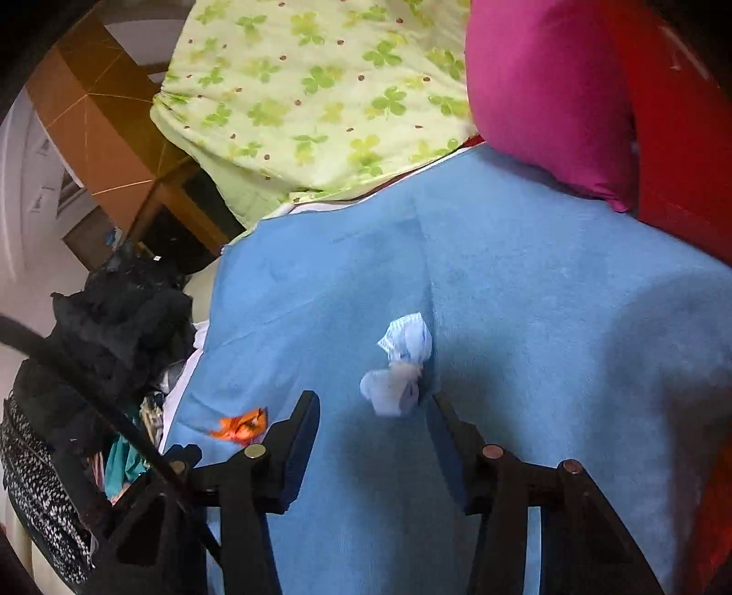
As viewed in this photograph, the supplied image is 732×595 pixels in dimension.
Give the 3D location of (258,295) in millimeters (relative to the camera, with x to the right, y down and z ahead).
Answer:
(-219, -52, 519)

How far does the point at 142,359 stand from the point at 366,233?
0.565m

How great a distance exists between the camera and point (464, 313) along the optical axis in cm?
21.6

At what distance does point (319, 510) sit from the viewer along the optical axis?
178 millimetres

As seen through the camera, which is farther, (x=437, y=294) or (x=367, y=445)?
(x=437, y=294)

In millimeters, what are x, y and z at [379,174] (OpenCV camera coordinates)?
(21, -343, 588)

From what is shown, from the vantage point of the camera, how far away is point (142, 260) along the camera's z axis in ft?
2.541

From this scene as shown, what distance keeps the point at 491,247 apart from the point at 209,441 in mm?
419

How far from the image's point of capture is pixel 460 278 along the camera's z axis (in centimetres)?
24.2

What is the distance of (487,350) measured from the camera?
184mm

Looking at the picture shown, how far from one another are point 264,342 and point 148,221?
85.6cm

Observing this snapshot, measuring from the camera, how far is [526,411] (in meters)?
0.145

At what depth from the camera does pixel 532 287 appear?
0.635ft

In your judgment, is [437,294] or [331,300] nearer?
[437,294]

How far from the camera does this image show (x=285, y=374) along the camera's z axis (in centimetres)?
31.4

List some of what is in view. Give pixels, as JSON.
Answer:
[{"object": "pale-blue tissue wad", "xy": [400, 362]}]

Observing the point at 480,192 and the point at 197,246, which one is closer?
the point at 480,192

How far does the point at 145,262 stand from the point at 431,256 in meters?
1.020
